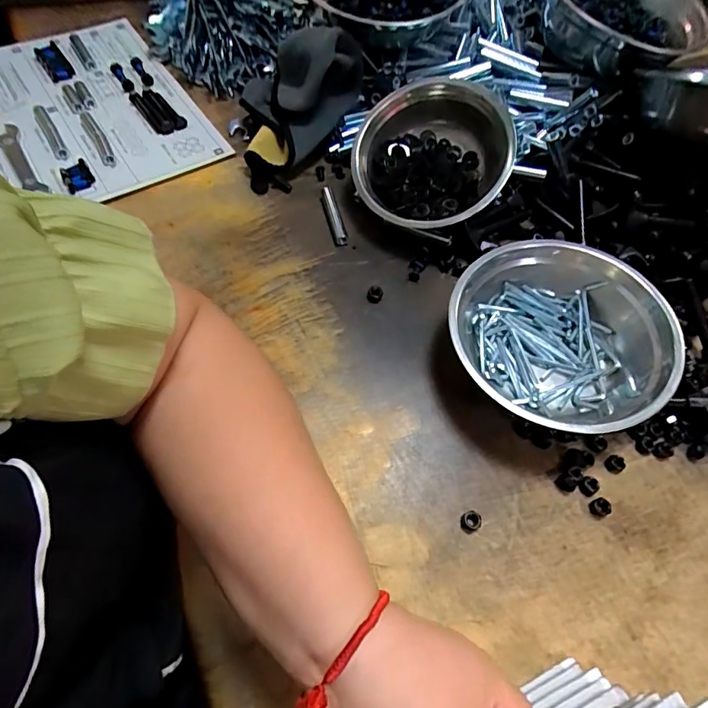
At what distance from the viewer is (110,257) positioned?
0.769ft

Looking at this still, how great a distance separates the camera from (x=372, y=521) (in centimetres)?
41.9

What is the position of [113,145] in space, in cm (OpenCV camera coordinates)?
(-31.9, -27.7, 61.1)

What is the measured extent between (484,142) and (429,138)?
69 mm

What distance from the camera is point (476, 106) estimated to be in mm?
568

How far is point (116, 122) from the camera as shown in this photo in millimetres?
629

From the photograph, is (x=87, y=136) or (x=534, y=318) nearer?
(x=534, y=318)

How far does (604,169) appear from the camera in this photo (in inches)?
23.23

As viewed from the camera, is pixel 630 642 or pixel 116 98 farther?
pixel 116 98

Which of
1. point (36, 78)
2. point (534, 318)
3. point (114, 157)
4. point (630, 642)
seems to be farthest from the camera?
point (36, 78)

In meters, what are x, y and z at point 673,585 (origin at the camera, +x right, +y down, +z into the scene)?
(0.284, 0.205, 0.409)

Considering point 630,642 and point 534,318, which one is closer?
point 630,642

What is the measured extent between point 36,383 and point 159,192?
0.477m

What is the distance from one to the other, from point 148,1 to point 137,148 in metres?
0.364

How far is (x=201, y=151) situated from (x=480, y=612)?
2.063 feet

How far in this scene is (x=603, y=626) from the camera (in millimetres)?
388

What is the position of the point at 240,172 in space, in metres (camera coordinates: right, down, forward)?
(-0.152, -0.243, 0.616)

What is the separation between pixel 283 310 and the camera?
0.516 metres

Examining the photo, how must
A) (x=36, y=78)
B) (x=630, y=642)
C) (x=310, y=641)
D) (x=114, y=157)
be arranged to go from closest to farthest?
1. (x=310, y=641)
2. (x=630, y=642)
3. (x=114, y=157)
4. (x=36, y=78)

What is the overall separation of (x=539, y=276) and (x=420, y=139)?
238 mm

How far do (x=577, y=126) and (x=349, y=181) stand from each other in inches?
11.85

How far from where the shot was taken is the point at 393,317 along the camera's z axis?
0.521 metres

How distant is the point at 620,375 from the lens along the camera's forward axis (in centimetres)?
46.8
